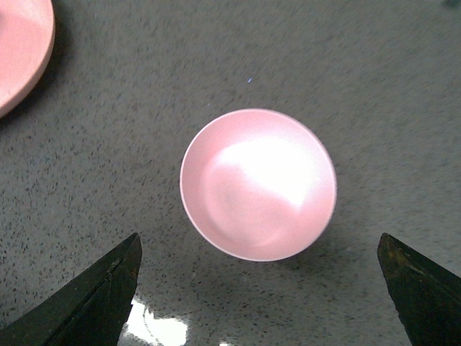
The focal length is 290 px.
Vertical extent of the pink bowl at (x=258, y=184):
4 cm
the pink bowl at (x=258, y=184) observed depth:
26 cm
